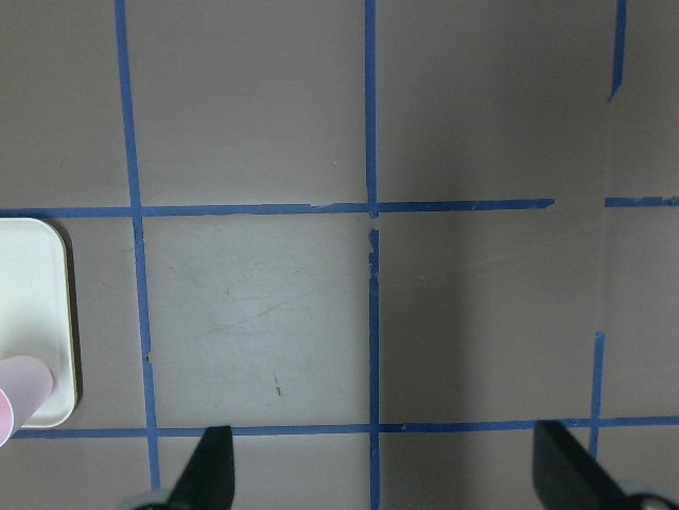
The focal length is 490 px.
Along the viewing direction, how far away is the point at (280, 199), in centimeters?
Approximately 49.9 cm.
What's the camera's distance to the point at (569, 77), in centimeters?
About 48.5 cm from the camera.
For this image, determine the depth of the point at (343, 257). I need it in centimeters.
Maybe 50.9 cm.
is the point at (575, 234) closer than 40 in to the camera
yes
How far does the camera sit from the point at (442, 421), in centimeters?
Looks like 53.7 cm.
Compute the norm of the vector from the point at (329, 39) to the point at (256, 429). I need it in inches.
I'd say 16.2 in.
